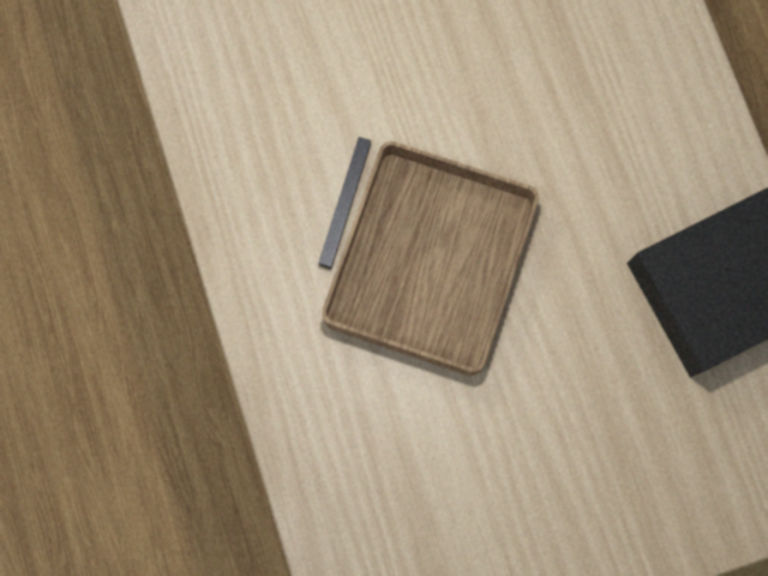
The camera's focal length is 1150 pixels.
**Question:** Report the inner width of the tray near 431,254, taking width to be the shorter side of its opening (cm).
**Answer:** 14.7 centimeters.

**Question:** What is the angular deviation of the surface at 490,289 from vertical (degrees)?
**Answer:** 90°.

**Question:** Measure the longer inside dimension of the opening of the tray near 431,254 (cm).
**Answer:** 17.4 centimeters.

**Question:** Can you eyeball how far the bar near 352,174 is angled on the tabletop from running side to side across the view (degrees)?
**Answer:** 73°.

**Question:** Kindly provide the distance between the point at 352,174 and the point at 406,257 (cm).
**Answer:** 9.3 centimeters.

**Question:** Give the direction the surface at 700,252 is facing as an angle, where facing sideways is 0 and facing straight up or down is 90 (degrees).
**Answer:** 90°.

